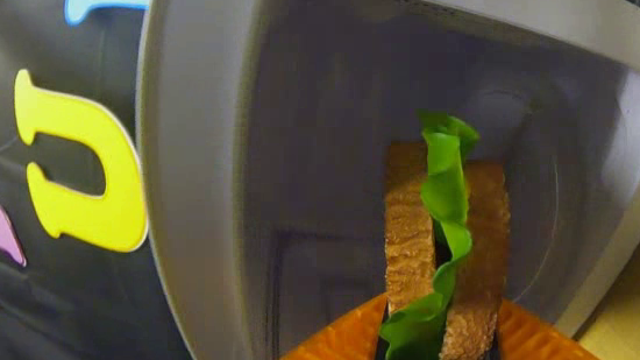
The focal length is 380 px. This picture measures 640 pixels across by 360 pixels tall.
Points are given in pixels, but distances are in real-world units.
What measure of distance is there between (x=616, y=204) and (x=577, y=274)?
53 mm

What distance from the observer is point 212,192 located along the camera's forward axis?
0.391 ft

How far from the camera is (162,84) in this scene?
10.0 cm

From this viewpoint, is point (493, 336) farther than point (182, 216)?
No

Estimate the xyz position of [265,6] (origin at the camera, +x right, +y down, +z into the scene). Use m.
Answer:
(-0.018, -0.054, 0.094)

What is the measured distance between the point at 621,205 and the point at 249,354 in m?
0.20

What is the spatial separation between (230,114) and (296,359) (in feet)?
0.27

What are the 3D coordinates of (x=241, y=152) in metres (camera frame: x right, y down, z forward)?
(-0.025, -0.009, 0.115)

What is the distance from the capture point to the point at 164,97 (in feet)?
0.33

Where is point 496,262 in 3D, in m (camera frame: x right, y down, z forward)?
(0.051, 0.029, 0.099)

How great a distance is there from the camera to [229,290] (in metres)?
0.14

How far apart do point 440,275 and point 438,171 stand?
3.5 centimetres

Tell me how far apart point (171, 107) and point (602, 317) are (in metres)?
0.26

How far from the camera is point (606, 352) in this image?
0.539 ft

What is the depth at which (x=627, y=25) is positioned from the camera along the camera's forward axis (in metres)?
0.09

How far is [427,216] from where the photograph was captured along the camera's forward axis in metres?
0.11

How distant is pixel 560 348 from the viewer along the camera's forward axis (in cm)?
8.2

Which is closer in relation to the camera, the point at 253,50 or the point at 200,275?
the point at 253,50

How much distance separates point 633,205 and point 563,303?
8.1 centimetres

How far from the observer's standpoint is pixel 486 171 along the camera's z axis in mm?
114

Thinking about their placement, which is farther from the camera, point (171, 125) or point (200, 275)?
point (200, 275)
